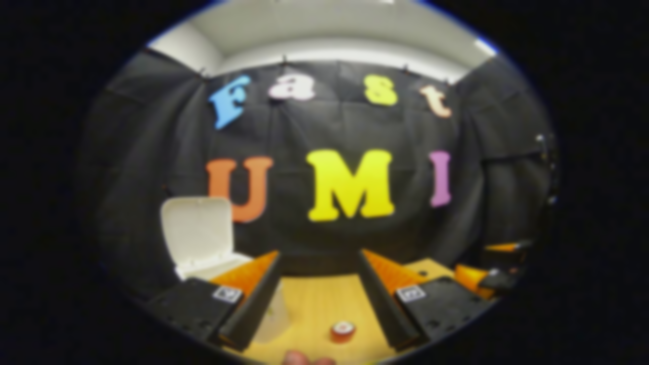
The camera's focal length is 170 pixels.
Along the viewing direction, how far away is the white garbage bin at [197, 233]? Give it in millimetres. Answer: 263 millimeters
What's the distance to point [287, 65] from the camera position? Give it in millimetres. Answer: 665 millimeters
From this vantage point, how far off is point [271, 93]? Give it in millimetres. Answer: 640 millimeters
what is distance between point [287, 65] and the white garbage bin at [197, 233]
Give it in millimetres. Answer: 994 millimeters
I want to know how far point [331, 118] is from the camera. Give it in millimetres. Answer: 636 millimeters
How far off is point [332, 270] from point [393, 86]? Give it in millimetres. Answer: 1084 millimeters
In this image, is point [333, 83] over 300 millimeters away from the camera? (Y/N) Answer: Y
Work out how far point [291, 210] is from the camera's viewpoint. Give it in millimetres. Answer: 583 millimeters
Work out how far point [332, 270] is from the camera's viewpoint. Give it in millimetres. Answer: 616 millimeters
